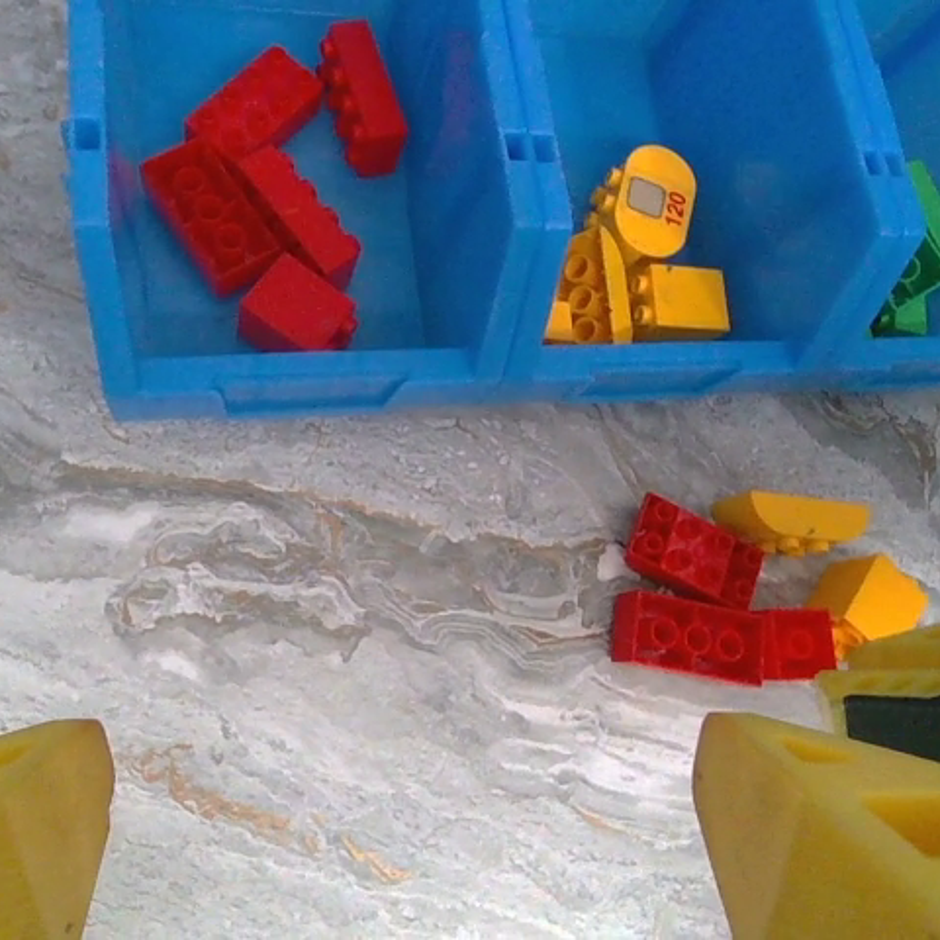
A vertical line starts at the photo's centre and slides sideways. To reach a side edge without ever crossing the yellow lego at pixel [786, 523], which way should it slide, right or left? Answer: left
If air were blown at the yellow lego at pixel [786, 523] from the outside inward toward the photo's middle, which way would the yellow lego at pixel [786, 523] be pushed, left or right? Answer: left
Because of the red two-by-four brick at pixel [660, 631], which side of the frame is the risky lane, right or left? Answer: right
